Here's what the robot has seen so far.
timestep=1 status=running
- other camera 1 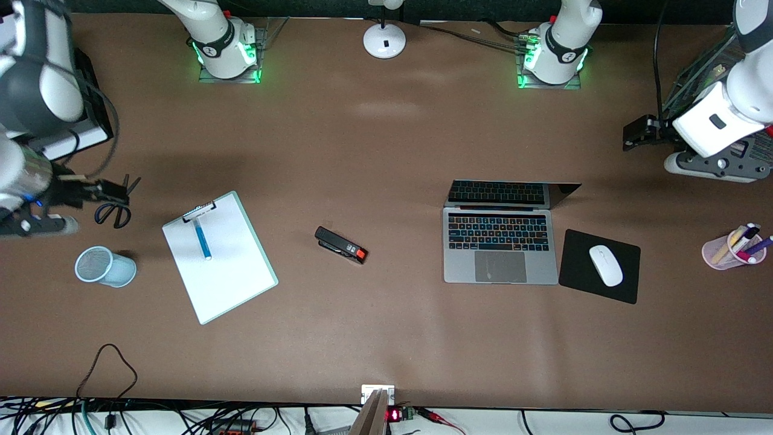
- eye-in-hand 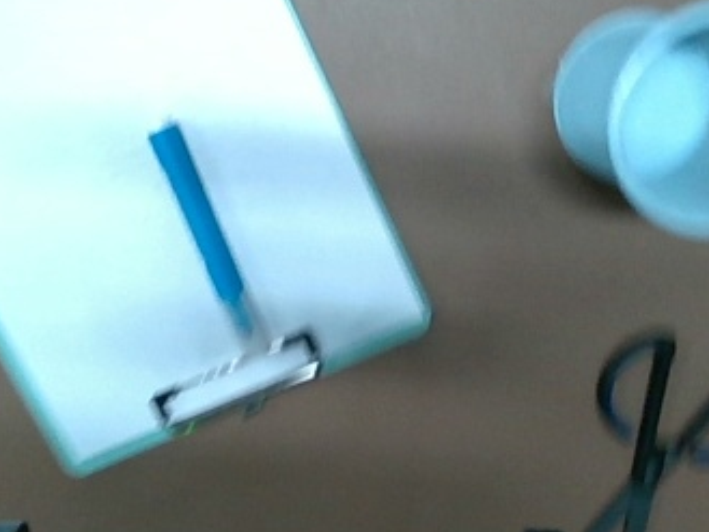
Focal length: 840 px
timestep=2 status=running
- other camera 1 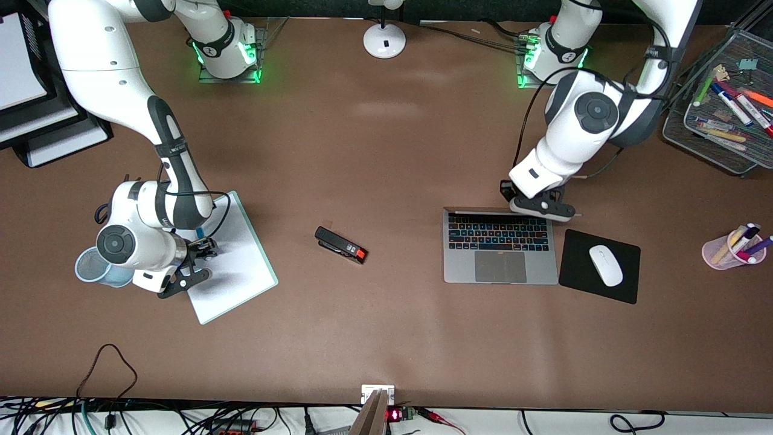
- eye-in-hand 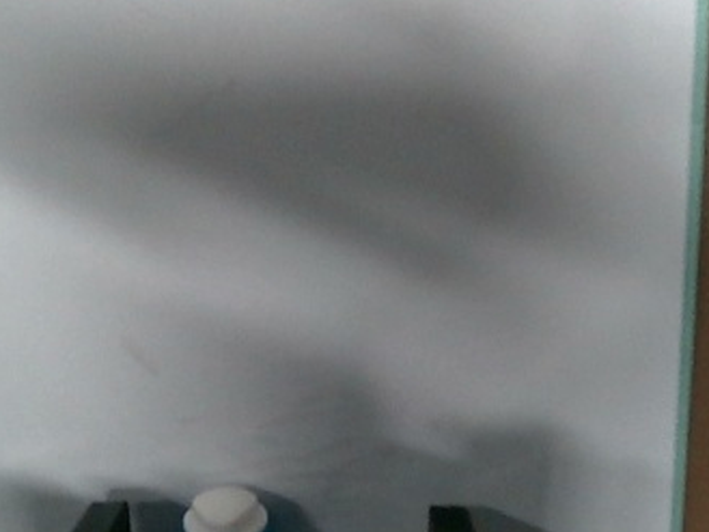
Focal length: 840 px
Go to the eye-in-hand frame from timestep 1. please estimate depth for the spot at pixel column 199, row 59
41.2cm
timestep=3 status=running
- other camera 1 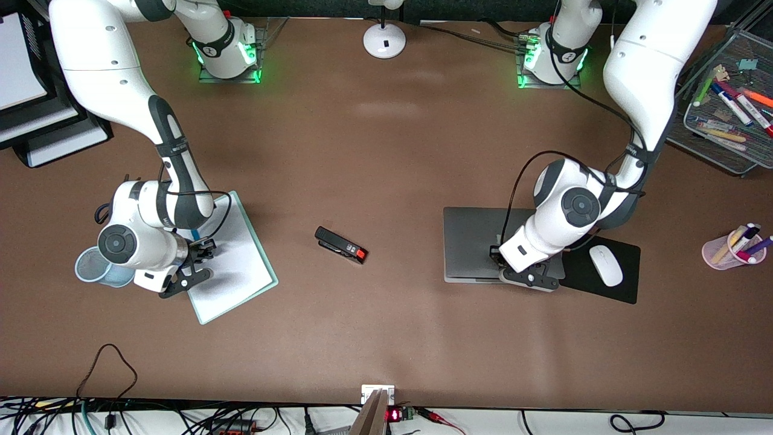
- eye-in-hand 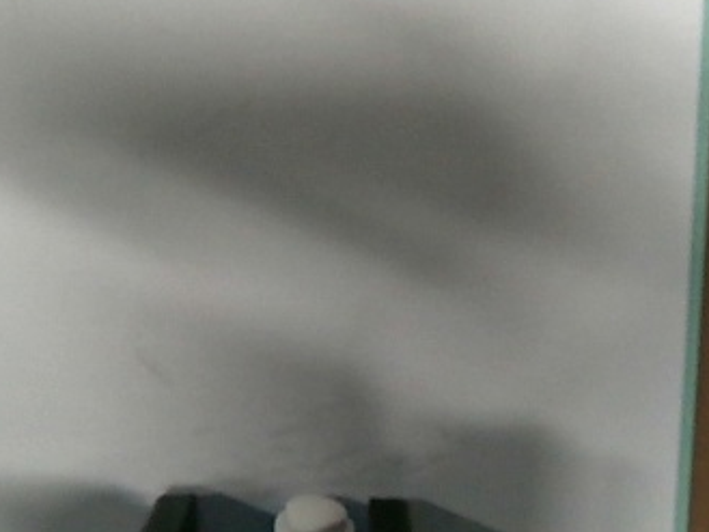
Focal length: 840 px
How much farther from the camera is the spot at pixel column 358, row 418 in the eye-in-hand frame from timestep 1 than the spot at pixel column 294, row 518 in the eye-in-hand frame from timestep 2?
30.7cm
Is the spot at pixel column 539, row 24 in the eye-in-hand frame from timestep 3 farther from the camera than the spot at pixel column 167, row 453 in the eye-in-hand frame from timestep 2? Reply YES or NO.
NO
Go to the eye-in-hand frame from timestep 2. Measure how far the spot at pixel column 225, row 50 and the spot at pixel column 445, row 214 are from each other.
4.5cm
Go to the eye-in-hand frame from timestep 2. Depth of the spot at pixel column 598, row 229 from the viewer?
14.2cm
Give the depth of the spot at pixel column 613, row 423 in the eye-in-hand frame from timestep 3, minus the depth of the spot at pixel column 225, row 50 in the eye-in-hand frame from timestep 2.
2.1cm
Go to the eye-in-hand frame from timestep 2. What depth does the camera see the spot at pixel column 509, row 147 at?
13.8cm
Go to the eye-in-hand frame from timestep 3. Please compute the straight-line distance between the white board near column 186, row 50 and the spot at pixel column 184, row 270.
3.8cm
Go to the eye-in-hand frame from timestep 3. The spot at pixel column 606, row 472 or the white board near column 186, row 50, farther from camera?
the spot at pixel column 606, row 472
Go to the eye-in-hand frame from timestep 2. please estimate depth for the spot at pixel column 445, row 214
14.1cm
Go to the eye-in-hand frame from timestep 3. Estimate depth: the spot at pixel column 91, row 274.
14.8cm
